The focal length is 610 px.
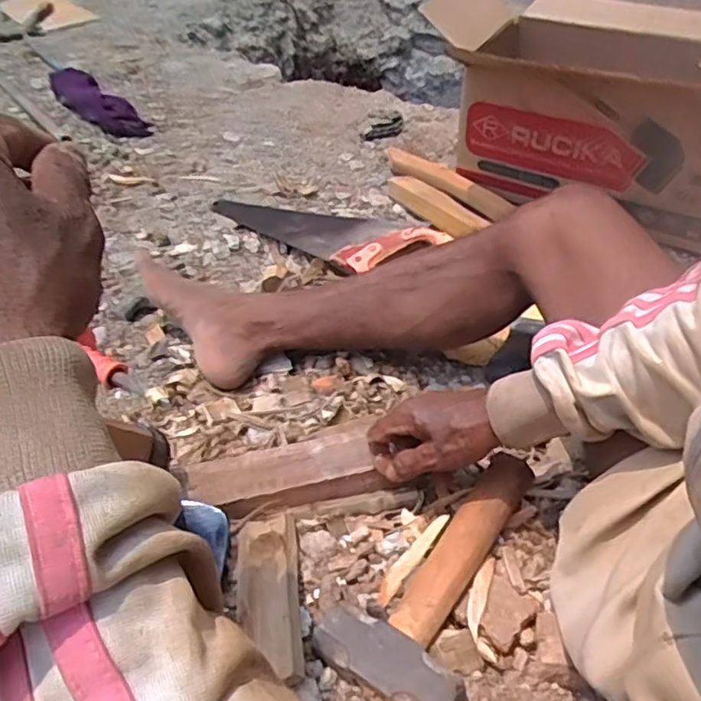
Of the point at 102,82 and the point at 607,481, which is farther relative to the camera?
the point at 102,82

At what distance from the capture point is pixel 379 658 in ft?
1.415

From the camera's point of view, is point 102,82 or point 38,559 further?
point 102,82

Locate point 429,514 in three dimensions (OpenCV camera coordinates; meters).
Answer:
(0.074, 0.153, 0.569)

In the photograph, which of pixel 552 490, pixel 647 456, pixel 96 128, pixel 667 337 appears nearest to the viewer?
pixel 667 337

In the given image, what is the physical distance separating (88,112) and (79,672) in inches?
48.75

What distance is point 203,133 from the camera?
1.220m

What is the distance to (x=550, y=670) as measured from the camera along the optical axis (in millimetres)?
448

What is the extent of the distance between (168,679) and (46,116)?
3.992ft

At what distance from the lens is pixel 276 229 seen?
946mm

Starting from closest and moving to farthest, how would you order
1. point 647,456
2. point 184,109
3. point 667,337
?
point 667,337 → point 647,456 → point 184,109

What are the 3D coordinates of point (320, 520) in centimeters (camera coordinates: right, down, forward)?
(-2.8, 15.5, 55.9)

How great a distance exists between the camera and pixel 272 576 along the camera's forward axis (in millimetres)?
497

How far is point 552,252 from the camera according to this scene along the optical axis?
0.585 meters

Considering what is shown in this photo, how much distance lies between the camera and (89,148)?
3.615ft

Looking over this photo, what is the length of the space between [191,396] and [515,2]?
2323 mm

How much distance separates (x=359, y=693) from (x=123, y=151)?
1014 mm

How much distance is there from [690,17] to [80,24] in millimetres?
1393

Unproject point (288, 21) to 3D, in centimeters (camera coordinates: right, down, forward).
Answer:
(-23.1, -122.1, 226.8)

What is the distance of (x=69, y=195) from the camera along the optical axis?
0.237m

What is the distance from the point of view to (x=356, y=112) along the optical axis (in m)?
1.336

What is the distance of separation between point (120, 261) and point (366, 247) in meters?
0.380

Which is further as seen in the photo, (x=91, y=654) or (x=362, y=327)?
(x=362, y=327)
